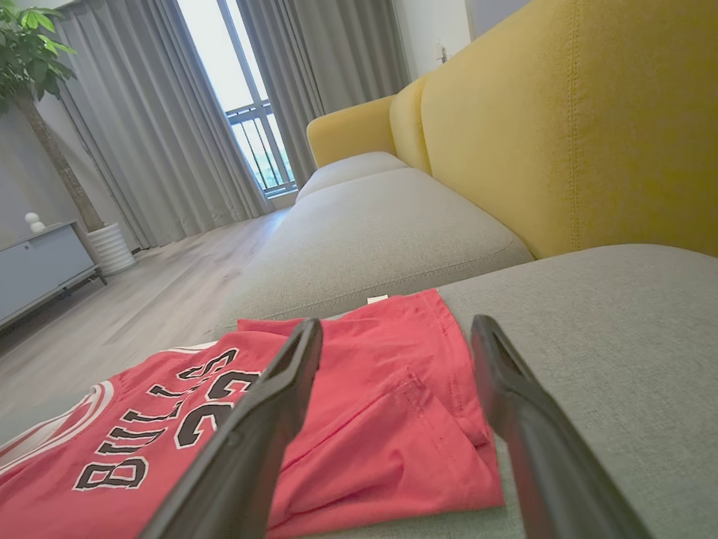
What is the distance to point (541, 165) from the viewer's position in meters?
0.535

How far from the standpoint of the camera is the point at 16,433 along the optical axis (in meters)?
0.381

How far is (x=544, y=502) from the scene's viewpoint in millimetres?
56

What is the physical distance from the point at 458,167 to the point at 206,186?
3.178m

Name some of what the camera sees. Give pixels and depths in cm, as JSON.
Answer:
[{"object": "red hem", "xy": [391, 419], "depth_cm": 21.7}, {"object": "yellow backrest", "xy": [585, 127], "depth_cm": 46.2}]

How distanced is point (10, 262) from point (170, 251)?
1.193 meters

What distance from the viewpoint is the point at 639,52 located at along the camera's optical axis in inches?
16.66

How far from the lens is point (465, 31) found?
1626mm

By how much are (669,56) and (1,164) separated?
3.652 meters

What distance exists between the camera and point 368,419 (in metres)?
0.220

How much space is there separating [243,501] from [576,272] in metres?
0.391

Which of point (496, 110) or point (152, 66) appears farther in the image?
point (152, 66)

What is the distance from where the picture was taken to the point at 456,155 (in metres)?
1.026

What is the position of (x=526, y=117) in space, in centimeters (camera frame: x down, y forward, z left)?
(-22.7, 54.6, -25.0)

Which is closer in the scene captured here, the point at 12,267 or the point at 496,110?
the point at 496,110

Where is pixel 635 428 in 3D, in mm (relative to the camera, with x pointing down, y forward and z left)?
(87, 181, -152)

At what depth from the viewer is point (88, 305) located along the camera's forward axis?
2.404 meters

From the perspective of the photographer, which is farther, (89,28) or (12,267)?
(89,28)
